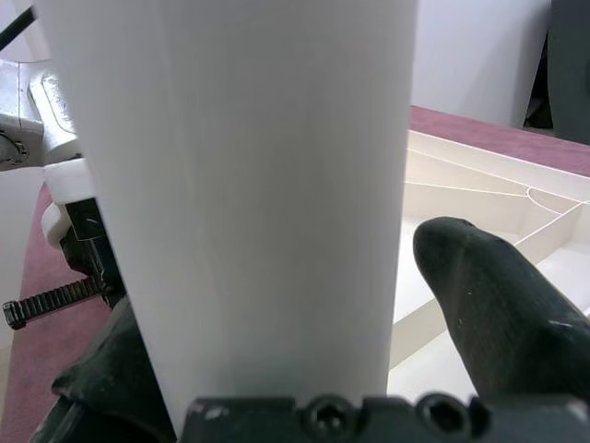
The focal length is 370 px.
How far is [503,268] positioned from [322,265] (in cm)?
3.5

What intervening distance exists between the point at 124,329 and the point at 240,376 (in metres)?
0.02

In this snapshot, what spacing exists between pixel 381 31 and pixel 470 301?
54mm

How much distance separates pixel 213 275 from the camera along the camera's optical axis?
6.2 cm

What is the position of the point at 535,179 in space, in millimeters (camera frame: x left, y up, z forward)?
(-186, 29, 286)

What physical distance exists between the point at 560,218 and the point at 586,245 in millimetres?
30

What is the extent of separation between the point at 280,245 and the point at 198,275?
0.048ft

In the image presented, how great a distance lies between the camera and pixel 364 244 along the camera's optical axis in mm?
66

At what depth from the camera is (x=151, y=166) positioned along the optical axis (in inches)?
2.22

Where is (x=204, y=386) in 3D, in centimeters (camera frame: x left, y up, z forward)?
(1.6, -3.0, 6.6)

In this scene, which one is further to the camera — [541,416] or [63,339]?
[63,339]

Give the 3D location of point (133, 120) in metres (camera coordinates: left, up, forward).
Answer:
(0.023, 0.014, 0.054)

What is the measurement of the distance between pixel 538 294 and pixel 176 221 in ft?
0.20

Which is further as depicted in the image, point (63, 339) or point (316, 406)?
point (63, 339)

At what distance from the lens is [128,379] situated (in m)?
0.07

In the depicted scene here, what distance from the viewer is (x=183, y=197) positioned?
5.7cm

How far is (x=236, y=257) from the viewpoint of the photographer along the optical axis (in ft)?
0.20

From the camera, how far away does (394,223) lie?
7.1 centimetres

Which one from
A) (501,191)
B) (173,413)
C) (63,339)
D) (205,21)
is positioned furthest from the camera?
(501,191)

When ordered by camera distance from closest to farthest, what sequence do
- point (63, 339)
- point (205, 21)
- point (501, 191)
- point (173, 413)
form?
1. point (205, 21)
2. point (173, 413)
3. point (63, 339)
4. point (501, 191)

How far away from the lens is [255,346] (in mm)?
65

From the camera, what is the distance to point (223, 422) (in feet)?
0.17
